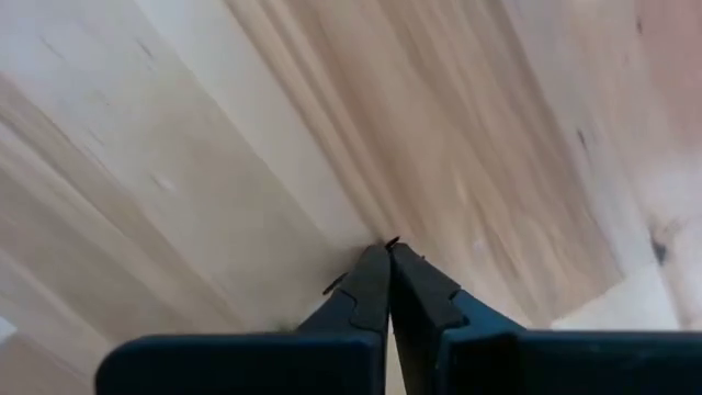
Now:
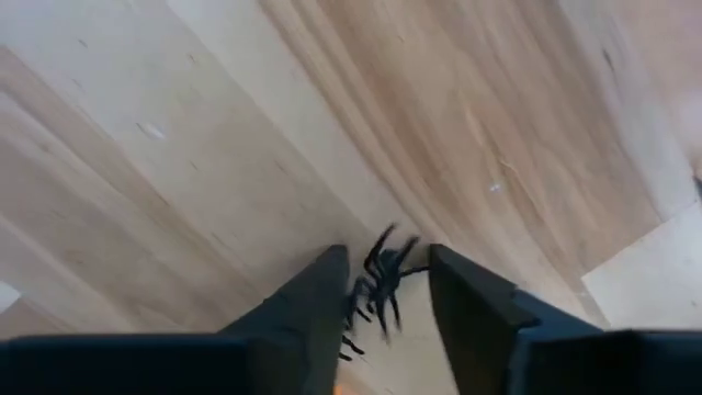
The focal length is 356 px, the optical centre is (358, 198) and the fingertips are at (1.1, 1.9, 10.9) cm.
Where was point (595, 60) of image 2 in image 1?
[570, 139]
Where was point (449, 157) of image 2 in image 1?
[437, 215]
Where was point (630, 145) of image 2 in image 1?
[598, 212]
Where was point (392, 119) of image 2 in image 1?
[389, 182]
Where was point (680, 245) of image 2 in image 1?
[637, 299]
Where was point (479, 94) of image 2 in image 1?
[468, 162]
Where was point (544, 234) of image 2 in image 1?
[519, 285]
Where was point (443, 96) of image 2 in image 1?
[436, 163]
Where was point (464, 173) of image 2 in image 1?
[449, 229]
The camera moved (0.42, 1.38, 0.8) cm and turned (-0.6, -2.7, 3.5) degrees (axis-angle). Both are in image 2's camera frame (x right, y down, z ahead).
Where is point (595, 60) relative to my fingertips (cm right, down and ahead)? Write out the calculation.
Same point in image 1: (570, 139)
Lens distortion: small
Corrected for the turn = (570, 139) rotated by (0.6, 2.7, -3.5) degrees = (590, 120)
Disparity in y = 120 - 60 = 60 px
Pixels from centre = 120 - 198 = -78 px
Depth = (focal length * move down - pixels from centre * move ahead) / disparity = (356 * 1.38 - (-78) * 0.8) / 60 = (491.28 - (-62.4)) / 60 = 553.68 / 60 = 9.2 cm
Right of the camera = (x - centre x) * depth / focal length = (595 - 358) * 9.2 / 356 = 6.1 cm
Down from the camera = (y - centre y) * depth / focal length = (60 - 198) * 9.2 / 356 = -3.6 cm
From the fingertips = (right, down, depth) - fingertips = (6.1, -3.6, 9.2) - (1.1, 1.9, 10.9) = (5.0, -5.5, -1.7) cm
Is that point where the fingertips would close? no
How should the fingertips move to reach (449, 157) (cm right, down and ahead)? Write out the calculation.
Same point in image 1: (437, 215)
Lens distortion: small
Corrected for the turn = (437, 215) rotated by (0.6, 2.7, -3.5) degrees = (456, 206)
Disparity in y = 206 - 157 = 49 px
Pixels from centre = 206 - 198 = 8 px
Depth = (focal length * move down - pixels from centre * move ahead) / disparity = (356 * 1.38 - 8 * 0.8) / 49 = (491.28 - 6.4) / 49 = 484.88 / 49 = 9.9 cm
Right of the camera = (x - centre x) * depth / focal length = (449 - 358) * 9.9 / 356 = 2.5 cm
Down from the camera = (y - centre y) * depth / focal length = (157 - 198) * 9.9 / 356 = -1.1 cm
From the fingertips = (right, down, depth) - fingertips = (2.5, -1.1, 9.9) - (1.1, 1.9, 10.9) = (1.4, -3.0, -1.0) cm
Is that point where the fingertips would close? no
